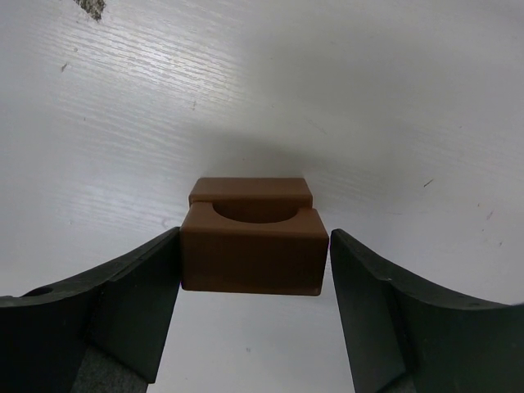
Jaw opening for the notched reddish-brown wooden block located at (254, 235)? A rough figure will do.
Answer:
58 mm
